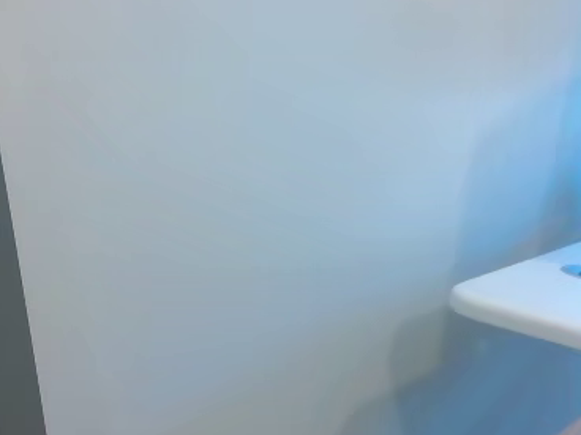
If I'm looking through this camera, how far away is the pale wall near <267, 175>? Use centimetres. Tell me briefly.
Close to 85.0 centimetres.
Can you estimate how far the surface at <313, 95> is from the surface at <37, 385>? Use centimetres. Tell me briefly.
approx 48.3 centimetres
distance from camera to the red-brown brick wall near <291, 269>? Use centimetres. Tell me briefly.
There isn't a red-brown brick wall in this view.
